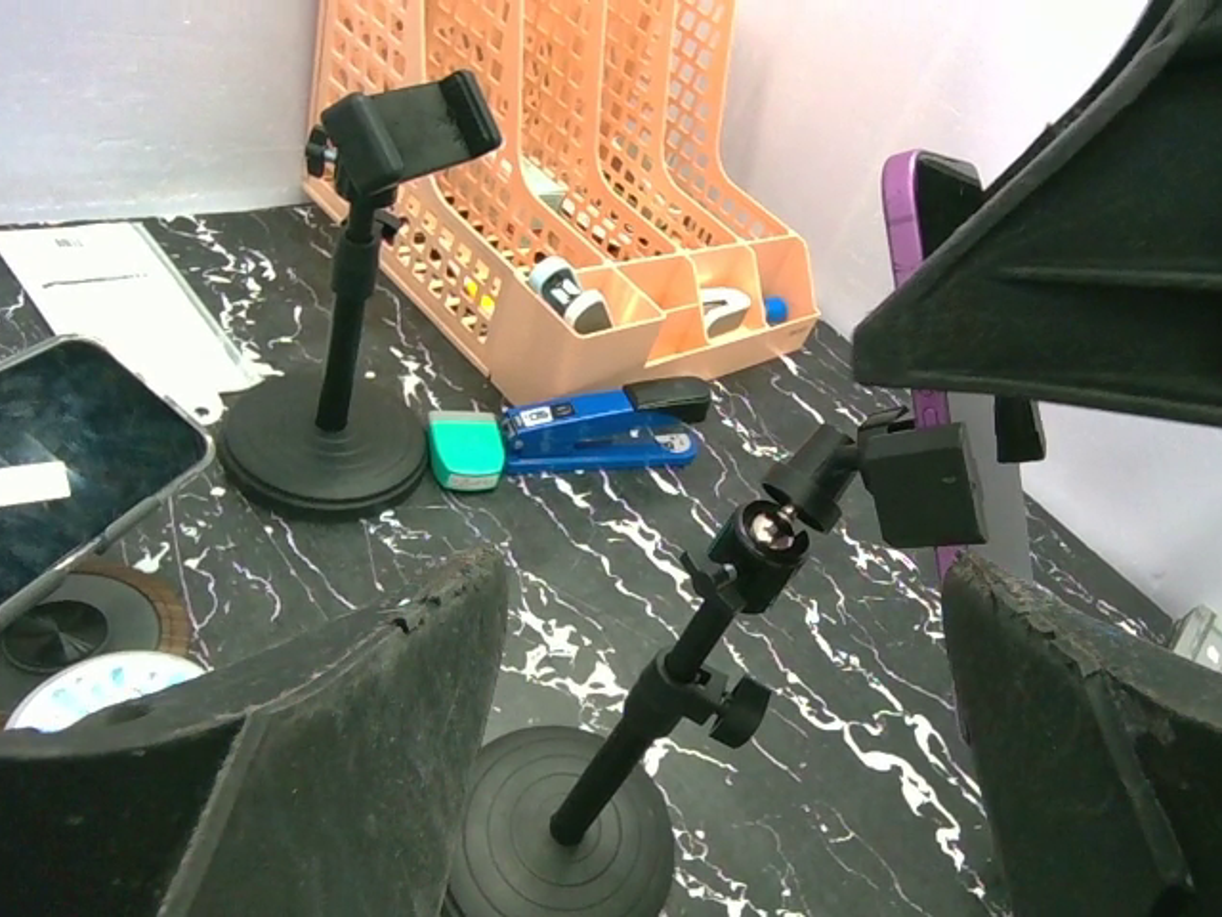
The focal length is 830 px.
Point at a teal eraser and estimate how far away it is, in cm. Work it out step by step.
Position in the image: (466, 434)
Edges: (430, 450), (505, 450)
Apparent size = 505 - 430 = 75 px
Actual size ≈ 4.4 cm
Depth = focal length * actual size / apparent size = 830 * 4.4 / 75 = 48.7 cm
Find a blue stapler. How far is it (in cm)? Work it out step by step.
Position in the image: (600, 430)
Edges: (504, 432), (704, 419)
Apparent size = sqrt((704 - 504)^2 + (432 - 419)^2) = 200 px
Actual size ≈ 14.1 cm
Depth = focal length * actual size / apparent size = 830 * 14.1 / 200 = 58.5 cm
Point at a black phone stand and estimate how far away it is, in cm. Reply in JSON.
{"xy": [319, 447], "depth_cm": 46.5}
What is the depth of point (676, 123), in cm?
80.2
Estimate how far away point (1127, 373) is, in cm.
14.8
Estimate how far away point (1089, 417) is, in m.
0.77
